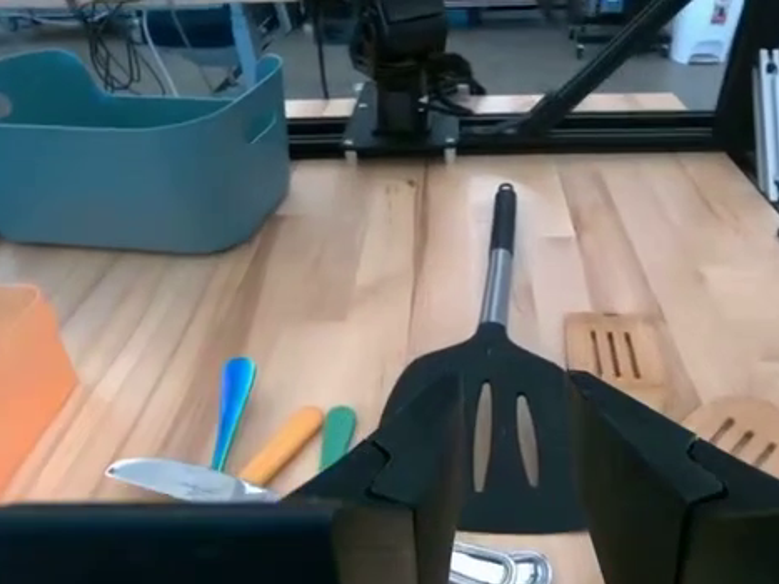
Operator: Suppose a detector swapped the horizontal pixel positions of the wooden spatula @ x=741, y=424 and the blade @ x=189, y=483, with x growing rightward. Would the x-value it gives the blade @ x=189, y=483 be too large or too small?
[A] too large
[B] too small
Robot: [A] too large
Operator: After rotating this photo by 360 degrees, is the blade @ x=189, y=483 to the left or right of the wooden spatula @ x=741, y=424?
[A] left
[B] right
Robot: [A] left
